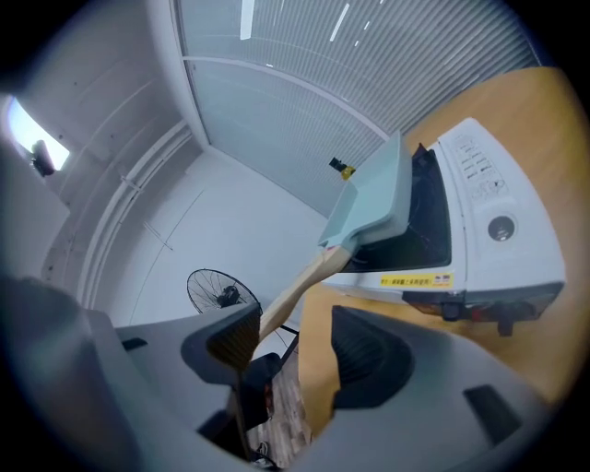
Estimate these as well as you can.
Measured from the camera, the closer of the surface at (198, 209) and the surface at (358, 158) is the surface at (358, 158).
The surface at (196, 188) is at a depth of 1.62 m.
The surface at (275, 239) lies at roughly 1.61 m from the camera.
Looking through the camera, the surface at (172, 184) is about 1.59 m away.
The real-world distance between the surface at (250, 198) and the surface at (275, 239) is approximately 0.61 m.
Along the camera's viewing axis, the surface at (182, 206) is 1.55 m out.
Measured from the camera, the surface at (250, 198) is 1.67 m away.
